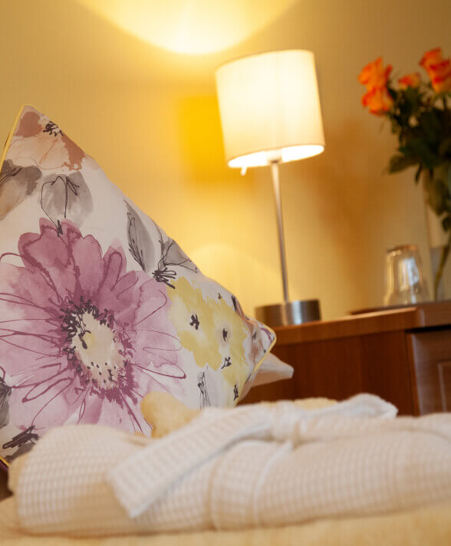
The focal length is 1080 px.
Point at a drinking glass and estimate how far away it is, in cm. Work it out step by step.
Position in the image: (404, 277)
Opposite edges: (402, 245), (406, 304)
Apparent span = √((406 − 402)² + (304 − 245)²) = 59 px
True span ≈ 9.7 cm
Distance = focal length × true span ÷ apparent span = 1080 × 9.7 ÷ 59 = 177.6 cm
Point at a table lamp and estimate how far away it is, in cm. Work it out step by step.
Position in the image: (271, 137)
Opposite edges: (265, 54), (290, 323)
Apparent span = √((290 − 265)² + (323 − 54)²) = 270 px
True span ≈ 41.9 cm
Distance = focal length × true span ÷ apparent span = 1080 × 41.9 ÷ 270 = 167.6 cm
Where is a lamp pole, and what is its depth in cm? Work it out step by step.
Position in the image: (280, 228)
Opposite edges: (274, 162), (288, 301)
Apparent span = √((288 − 274)² + (301 − 162)²) = 140 px
True span ≈ 22.9 cm
Distance = focal length × true span ÷ apparent span = 1080 × 22.9 ÷ 140 = 176.7 cm
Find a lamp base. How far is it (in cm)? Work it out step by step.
Position in the image: (289, 313)
Opposite edges: (255, 316), (320, 310)
Apparent span = √((320 − 255)² + (316 − 310)²) = 65 px
True span ≈ 10.2 cm
Distance = focal length × true span ÷ apparent span = 1080 × 10.2 ÷ 65 = 169.5 cm
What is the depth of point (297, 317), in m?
1.689
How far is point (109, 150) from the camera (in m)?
1.691
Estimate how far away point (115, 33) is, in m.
1.715
